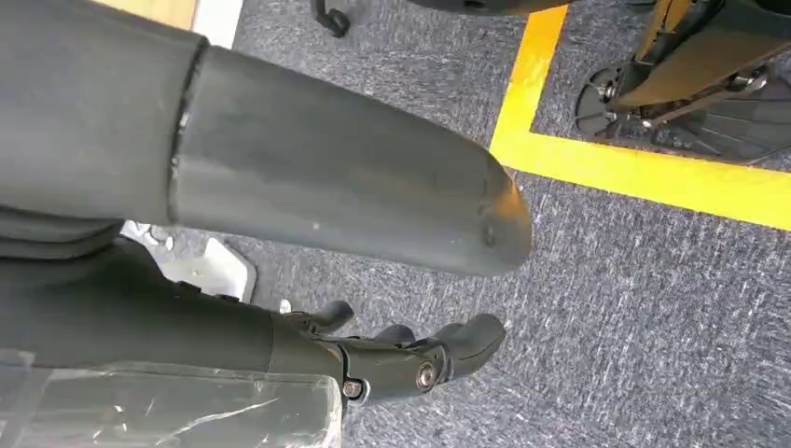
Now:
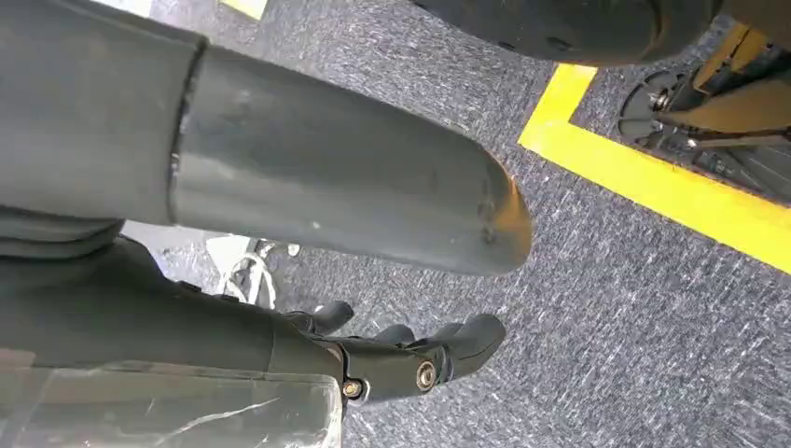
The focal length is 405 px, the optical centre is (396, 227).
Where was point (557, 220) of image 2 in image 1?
[540, 225]
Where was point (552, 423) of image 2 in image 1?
[584, 431]
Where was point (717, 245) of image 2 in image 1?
[696, 215]
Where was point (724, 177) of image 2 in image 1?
[684, 150]
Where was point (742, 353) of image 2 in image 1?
[749, 312]
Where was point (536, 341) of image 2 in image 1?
[548, 348]
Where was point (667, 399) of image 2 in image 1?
[691, 378]
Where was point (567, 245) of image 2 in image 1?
[556, 247]
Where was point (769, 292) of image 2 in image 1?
[755, 248]
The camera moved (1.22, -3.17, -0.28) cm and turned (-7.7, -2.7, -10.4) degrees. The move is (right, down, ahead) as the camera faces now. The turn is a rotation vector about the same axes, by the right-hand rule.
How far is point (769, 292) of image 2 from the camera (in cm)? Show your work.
In image 1: (755, 248)
Lens distortion: small
With the camera's turn undone = (755, 248) rotated by (7.7, 2.7, 10.4) degrees = (782, 262)
Parallax in y = 262 - 292 = -30 px
Pixels from centre = 262 - 227 = 35 px
Depth = (focal length * move down - pixels from centre * move ahead) / parallax = (405 * (-3.17) - 35 * (-0.28)) / (-30) = (-1283.85 - (-9.8)) / (-30) = -1274.05 / (-30) = 42.5 cm
